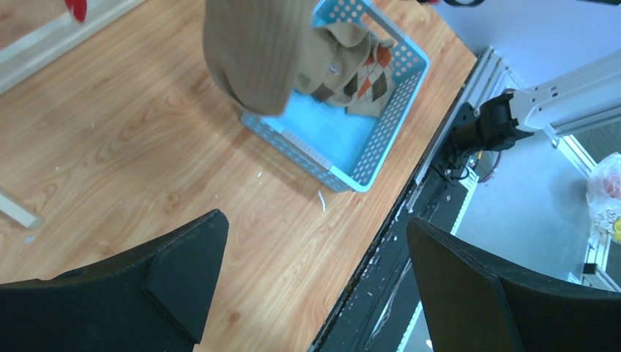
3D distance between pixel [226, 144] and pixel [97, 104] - 17 centimeters.
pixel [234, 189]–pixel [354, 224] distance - 20 centimeters.
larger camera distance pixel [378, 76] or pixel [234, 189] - Pixel [378, 76].
